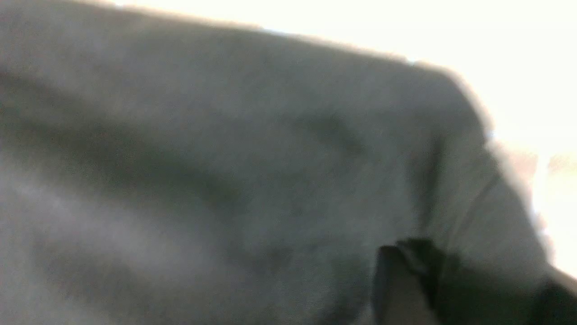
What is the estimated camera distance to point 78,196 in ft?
0.48

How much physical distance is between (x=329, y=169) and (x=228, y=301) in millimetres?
59

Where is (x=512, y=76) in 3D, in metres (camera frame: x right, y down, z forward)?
(0.070, -0.031, 0.134)

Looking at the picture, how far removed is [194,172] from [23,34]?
0.08 m

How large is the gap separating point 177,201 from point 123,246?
0.03 metres

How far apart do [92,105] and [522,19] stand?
0.487ft

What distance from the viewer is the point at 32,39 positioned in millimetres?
147

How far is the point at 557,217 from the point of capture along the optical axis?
0.15m

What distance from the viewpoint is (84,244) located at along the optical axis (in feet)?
0.48

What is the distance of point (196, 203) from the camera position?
5.79 inches

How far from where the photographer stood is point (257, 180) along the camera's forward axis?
0.15 metres

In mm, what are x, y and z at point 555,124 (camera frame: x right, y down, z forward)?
(87, -15, 139)

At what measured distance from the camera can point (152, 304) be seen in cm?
14.8

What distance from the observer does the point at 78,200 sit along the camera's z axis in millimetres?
146

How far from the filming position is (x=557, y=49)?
0.434 feet

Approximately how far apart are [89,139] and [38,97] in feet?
0.08

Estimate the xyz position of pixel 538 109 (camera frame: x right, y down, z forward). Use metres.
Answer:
(0.081, -0.020, 0.137)

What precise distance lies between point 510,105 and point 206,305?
125mm
